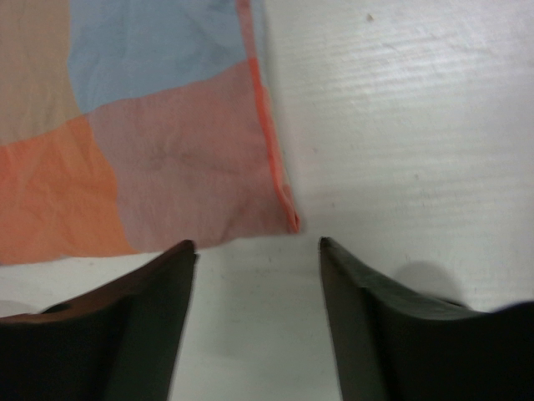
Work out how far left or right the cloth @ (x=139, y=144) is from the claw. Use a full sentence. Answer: Relative to the jaws, the side-to-side position of the cloth @ (x=139, y=144) is 62 millimetres to the left.
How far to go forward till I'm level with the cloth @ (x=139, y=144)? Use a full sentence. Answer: Projected onto the approach axis, the distance from the fingertips to the cloth @ (x=139, y=144) comes to 54 millimetres.
